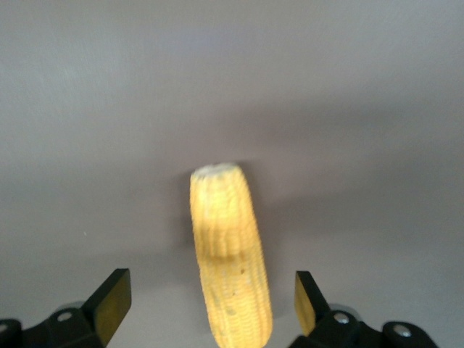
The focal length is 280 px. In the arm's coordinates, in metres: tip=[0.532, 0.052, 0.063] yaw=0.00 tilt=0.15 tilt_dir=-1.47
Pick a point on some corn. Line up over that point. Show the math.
Corn: pixel (228, 261)
Spot straight below the gripper: (216, 252)
Error right in the image ≈ 0.008 m
Error up in the image ≈ -0.007 m
Image right, in the arm's axes = (cos(yaw), sin(yaw)) = (cos(0.00), sin(0.00)) = (1.000, 0.000)
Image up, in the arm's axes = (-sin(yaw), cos(yaw)) = (0.000, 1.000)
Move = error right × image right + error up × image up = 0.008 × (1.000, 0.000) + (-0.007) × (0.000, 1.000) = (0.008, -0.007) m
Goal = tip + move = (0.532, 0.052) + (0.008, -0.007) = (0.540, 0.045) m
Distance to move = √(0.008² + (-0.007)²) = 0.011 m
Lined up to begin with (within 0.02 m)? 0.011 < 0.02, so yes
